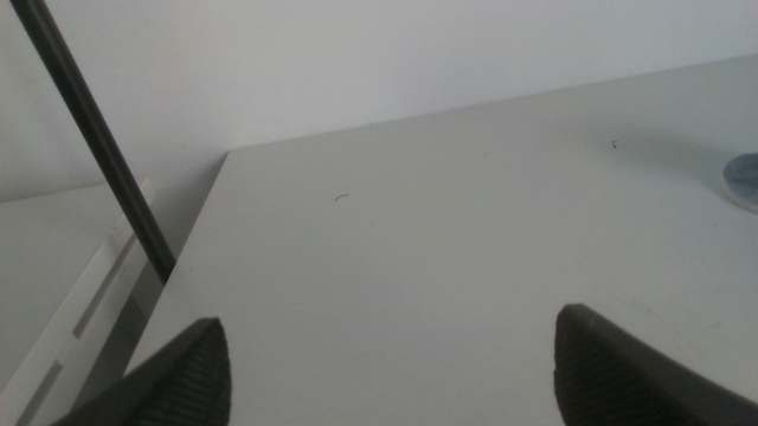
What direction, left or right, puts the gripper in line with the thin dark rod at pixel (96,141)? From what I can see, left.
remaining TCP advance to the white ledge at pixel (82,301)? Around 12.4 inches to go.
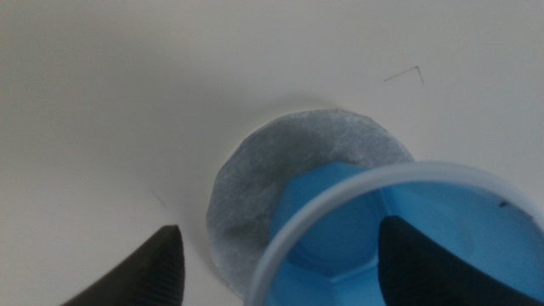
What direction, left or right, puts the gripper in line with the cup at pixel (341,223)? From what I can see, right.
remaining TCP advance to the cup at pixel (341,223)? Around 1.4 inches to go.
